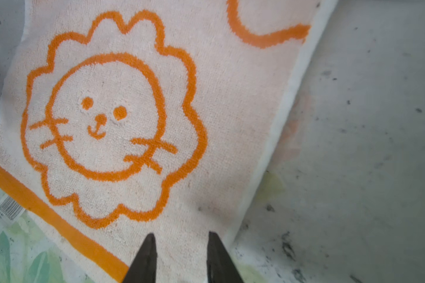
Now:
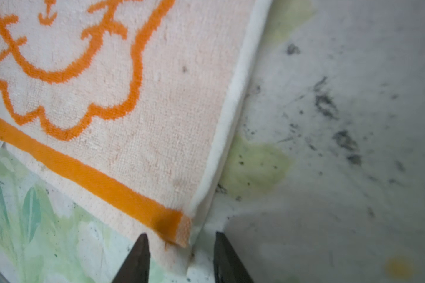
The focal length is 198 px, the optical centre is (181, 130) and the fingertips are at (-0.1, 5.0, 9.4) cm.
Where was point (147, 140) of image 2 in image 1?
[163, 245]
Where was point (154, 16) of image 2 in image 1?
[183, 169]
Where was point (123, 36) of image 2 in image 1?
[157, 172]
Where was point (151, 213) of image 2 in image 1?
out of view
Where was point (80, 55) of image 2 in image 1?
[120, 169]
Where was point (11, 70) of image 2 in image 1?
[52, 157]
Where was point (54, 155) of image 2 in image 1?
[80, 237]
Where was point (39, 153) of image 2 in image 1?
[65, 231]
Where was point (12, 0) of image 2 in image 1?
[66, 108]
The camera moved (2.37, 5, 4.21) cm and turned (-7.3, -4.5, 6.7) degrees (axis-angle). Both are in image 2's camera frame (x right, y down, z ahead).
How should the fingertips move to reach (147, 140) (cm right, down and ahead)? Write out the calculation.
Same point in image 1: (163, 245)
Lens distortion: small, but non-square pixels can throw off triangulation
Depth by eye ≈ 9.9 cm
Right of the camera = (x - centre x) × depth / focal length = (147 - 181) × 9.9 / 198 = -1.7 cm
Down from the camera = (y - centre y) × depth / focal length = (140 - 130) × 9.9 / 198 = 0.5 cm
Offset = (right, down, depth) - fingertips = (-1.7, 0.5, 9.9) - (-0.1, 5.0, 9.4) = (-1.6, -4.5, 0.5) cm
Would the fingertips close on that exact spot? no
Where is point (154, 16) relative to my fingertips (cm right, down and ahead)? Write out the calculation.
Same point in image 1: (183, 169)
Lens distortion: small, but non-square pixels can throw off triangulation
Depth by eye ≈ 8.6 cm
Right of the camera ≈ -1.2 cm
Down from the camera ≈ -4.7 cm
Offset = (right, down, depth) - fingertips = (-1.2, -4.7, 8.6) - (-0.1, 5.0, 9.4) = (-1.1, -9.7, -0.8) cm
Would the fingertips close on that exact spot? no
